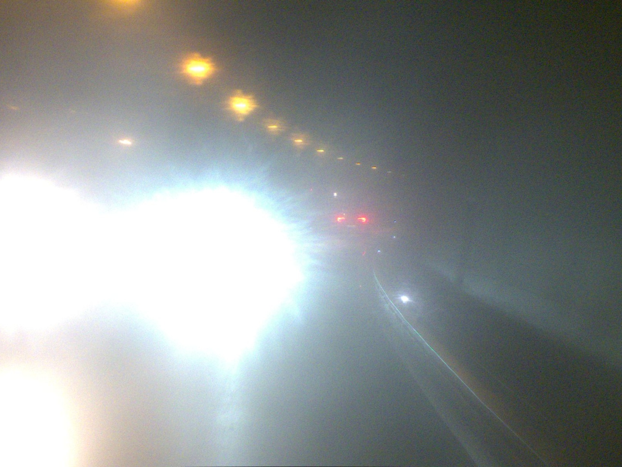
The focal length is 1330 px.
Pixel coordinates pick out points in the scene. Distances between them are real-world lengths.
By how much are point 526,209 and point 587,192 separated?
4.06 metres

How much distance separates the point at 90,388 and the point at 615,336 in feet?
27.5

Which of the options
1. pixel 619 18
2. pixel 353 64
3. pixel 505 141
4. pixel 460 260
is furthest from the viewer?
pixel 353 64

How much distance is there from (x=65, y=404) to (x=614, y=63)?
7.67 meters

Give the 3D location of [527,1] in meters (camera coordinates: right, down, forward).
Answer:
(2.55, -2.72, 15.73)

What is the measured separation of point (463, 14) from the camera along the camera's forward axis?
20243 millimetres

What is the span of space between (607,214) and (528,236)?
4.86m

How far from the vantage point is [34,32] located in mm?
25544

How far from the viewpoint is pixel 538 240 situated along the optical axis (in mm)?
16964

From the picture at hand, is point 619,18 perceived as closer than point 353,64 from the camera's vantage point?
Yes

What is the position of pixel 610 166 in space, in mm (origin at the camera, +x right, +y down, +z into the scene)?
(2857, -637, 12774)

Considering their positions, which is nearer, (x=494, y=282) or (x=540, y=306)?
(x=540, y=306)

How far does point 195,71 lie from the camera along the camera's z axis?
31.9 meters

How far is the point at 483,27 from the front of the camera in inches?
771

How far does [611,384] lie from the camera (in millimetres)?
10957

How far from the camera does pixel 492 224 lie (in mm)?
21818

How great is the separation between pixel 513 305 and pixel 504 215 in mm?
2896

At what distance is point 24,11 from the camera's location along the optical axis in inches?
907

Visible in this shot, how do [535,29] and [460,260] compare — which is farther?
[460,260]

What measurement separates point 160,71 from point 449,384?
74.2 feet

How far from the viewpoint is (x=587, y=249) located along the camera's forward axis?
13.6 m

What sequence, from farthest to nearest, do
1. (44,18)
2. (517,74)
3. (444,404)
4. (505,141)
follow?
(44,18)
(505,141)
(517,74)
(444,404)

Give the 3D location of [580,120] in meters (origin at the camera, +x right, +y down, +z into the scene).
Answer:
(2.89, -1.20, 14.34)
